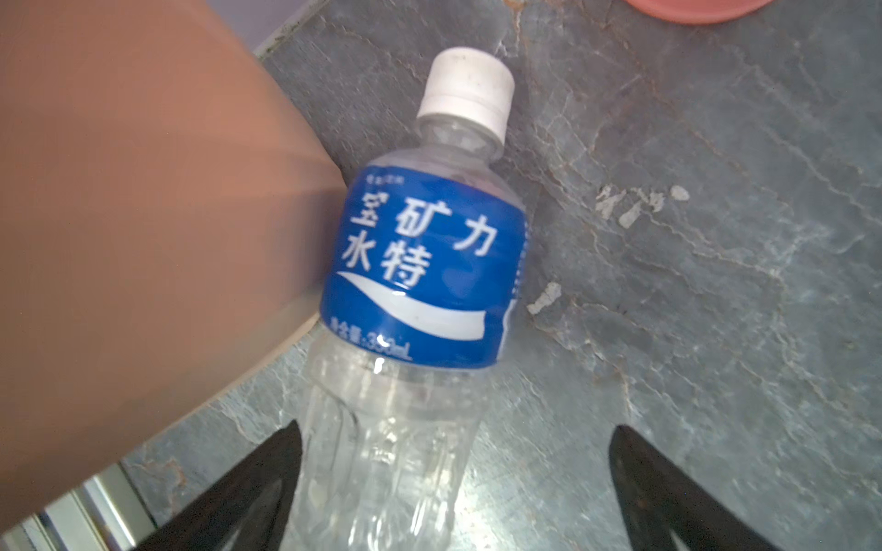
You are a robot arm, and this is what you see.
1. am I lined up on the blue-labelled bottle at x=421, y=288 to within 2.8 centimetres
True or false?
False
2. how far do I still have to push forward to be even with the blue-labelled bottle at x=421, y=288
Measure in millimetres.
I'd say 13 millimetres.
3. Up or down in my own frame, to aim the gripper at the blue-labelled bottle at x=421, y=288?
Shift up.
